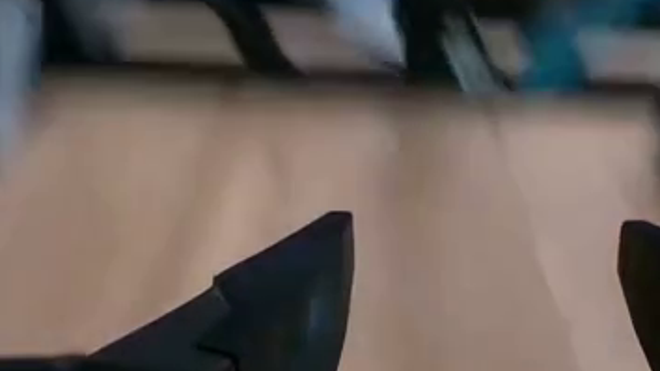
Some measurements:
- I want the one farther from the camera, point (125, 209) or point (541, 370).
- point (125, 209)
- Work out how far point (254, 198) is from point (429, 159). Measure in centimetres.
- 15.0 centimeters
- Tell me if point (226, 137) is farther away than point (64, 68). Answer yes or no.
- no
